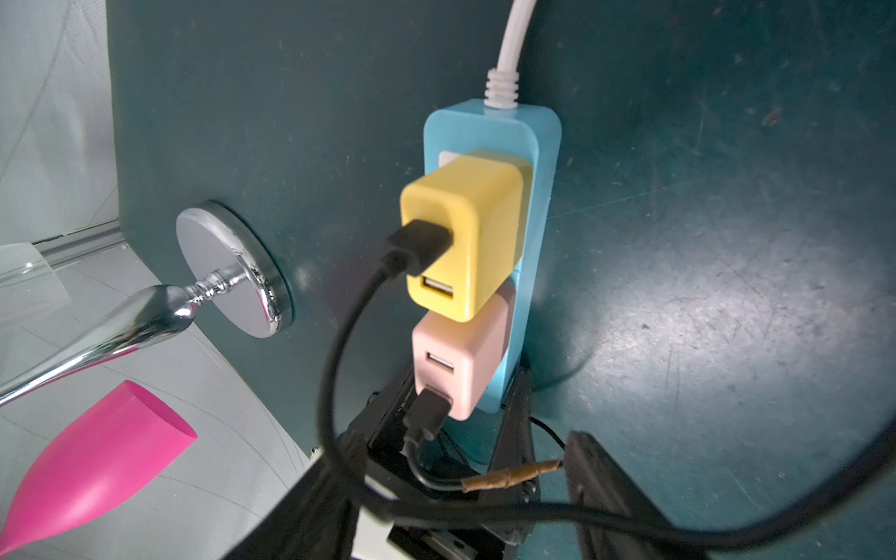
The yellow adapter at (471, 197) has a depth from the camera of 9.5 centimetres.
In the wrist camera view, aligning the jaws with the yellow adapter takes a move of 0.5 centimetres right and 6.5 centimetres up.
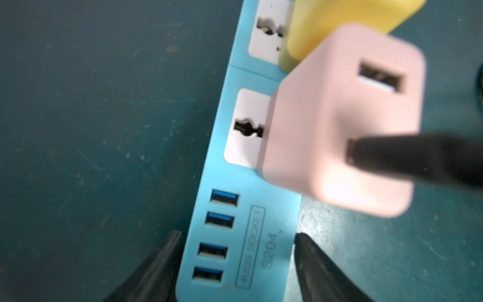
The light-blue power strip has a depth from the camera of 7.4 centimetres.
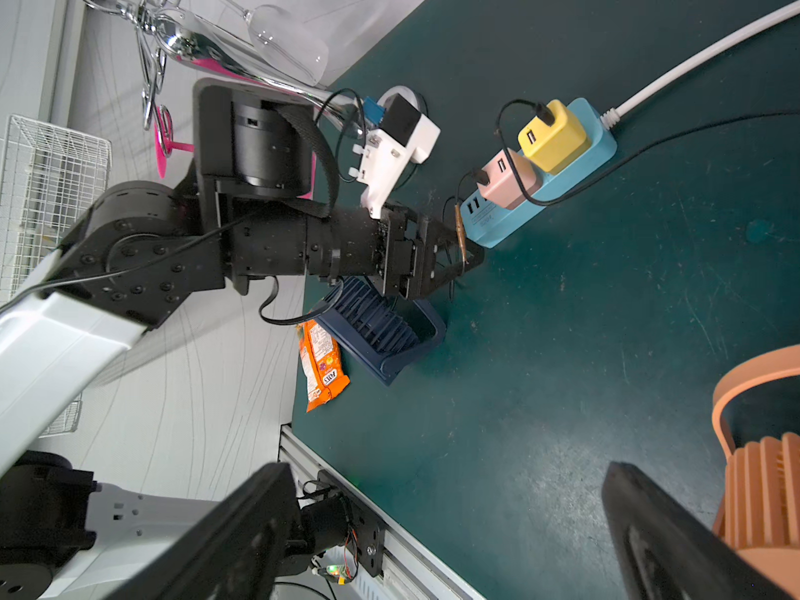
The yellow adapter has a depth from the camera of 26.7 centimetres.
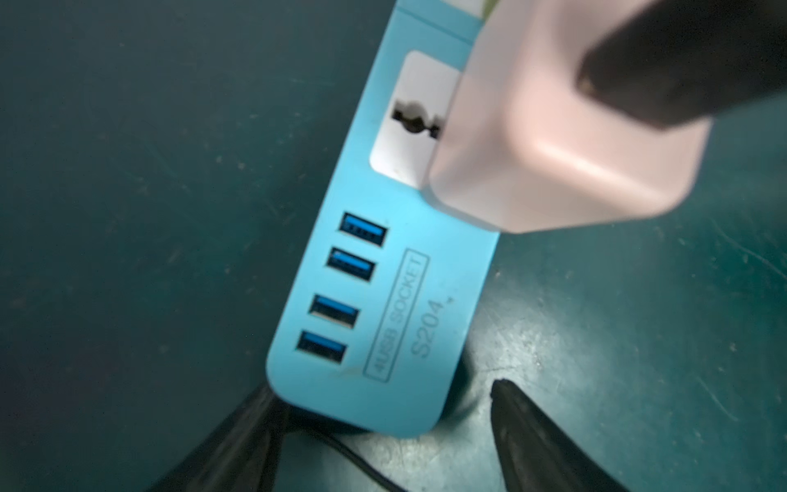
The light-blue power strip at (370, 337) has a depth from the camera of 7.3 centimetres.
